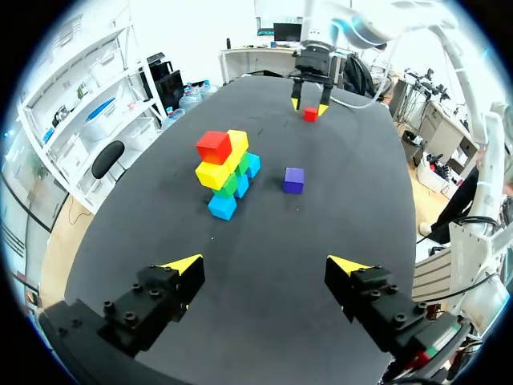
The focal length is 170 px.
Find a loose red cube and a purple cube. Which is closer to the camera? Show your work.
Loose red cube: pixel (310, 115), depth ≈ 39.1 cm
Purple cube: pixel (293, 180), depth ≈ 25.9 cm
Compare the depths: 25.9 < 39.1
Closer to the camera: purple cube
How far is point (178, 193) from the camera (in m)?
0.292
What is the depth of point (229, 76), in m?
2.471
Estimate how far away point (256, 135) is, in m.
0.375
